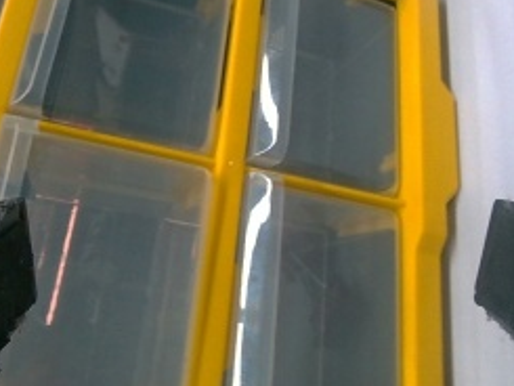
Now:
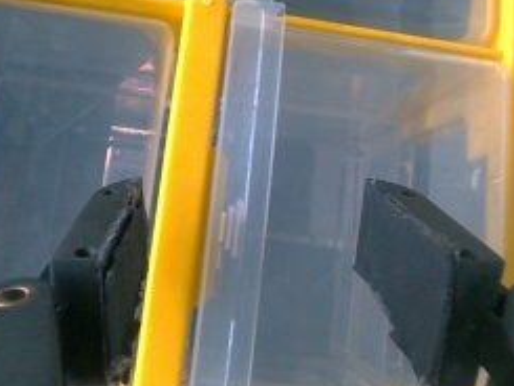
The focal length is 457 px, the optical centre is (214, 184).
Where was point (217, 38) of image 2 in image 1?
out of view
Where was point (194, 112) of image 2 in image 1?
out of view
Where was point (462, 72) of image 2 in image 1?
[183, 172]
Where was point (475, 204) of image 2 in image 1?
[186, 269]
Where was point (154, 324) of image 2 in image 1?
out of view
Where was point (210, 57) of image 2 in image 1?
out of view
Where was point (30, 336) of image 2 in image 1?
on the gripper
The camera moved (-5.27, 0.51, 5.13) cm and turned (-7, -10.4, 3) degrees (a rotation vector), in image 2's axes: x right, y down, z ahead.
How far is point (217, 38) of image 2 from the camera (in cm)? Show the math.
Match in image 1: out of view, so can't triangulate
Estimated depth ≈ 12.6 cm
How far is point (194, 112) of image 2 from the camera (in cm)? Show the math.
Match in image 1: out of view, so can't triangulate
Estimated depth ≈ 12.3 cm
